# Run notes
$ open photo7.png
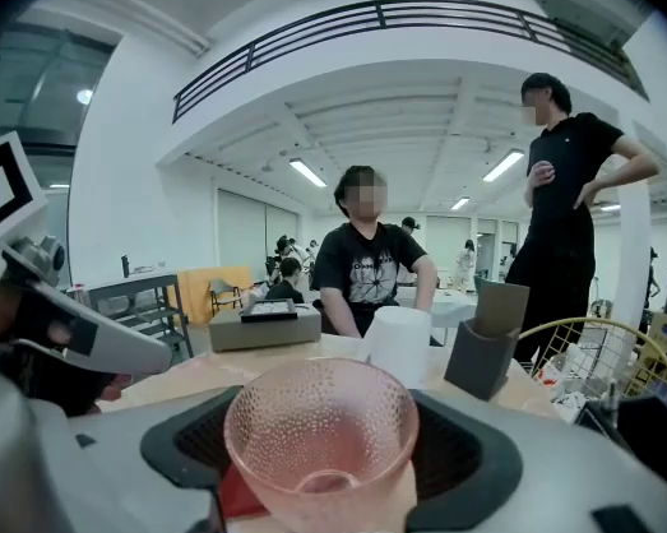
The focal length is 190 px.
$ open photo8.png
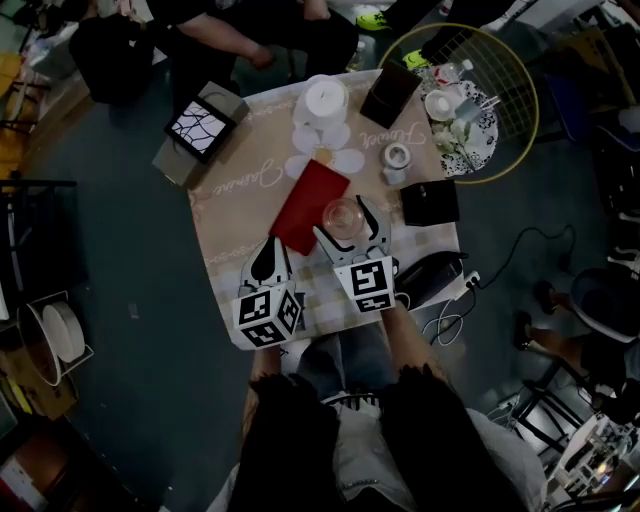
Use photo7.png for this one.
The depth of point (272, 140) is 2.46 m.
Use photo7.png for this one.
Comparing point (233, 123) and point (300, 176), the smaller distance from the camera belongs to point (233, 123).
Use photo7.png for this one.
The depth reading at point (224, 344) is 0.33 m.
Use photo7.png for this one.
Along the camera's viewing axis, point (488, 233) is 4.56 m out.
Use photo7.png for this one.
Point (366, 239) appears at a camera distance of 0.81 m.
